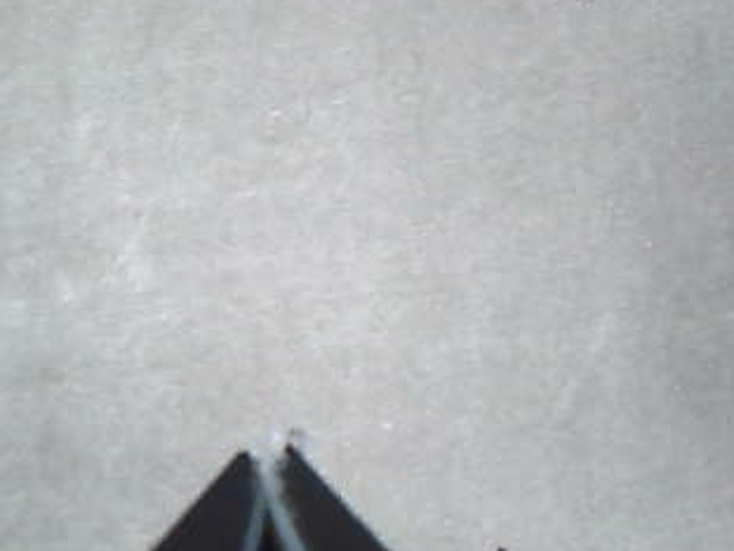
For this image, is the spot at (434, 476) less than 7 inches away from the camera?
no
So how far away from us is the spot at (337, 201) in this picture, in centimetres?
35.6 centimetres or so.
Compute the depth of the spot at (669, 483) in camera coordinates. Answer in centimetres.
It's 30.8 centimetres away.
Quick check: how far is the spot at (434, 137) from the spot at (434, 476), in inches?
Around 4.4 inches, point to point.
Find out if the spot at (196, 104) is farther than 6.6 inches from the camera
yes
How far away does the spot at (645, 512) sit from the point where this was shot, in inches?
Approximately 12.1 inches.
